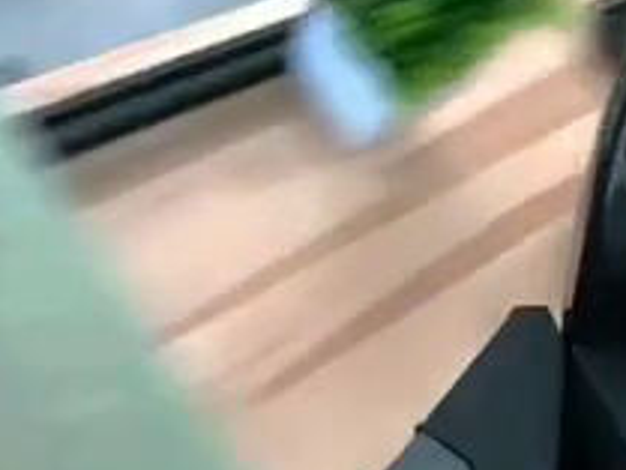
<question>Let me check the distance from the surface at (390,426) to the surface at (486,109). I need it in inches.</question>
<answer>7.8</answer>
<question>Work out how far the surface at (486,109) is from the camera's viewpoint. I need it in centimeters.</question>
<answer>54.7</answer>
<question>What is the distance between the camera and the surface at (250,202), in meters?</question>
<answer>0.476</answer>
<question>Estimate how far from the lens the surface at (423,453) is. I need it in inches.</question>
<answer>2.8</answer>
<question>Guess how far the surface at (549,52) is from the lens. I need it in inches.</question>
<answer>22.9</answer>
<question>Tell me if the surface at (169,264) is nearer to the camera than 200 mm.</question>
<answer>no</answer>
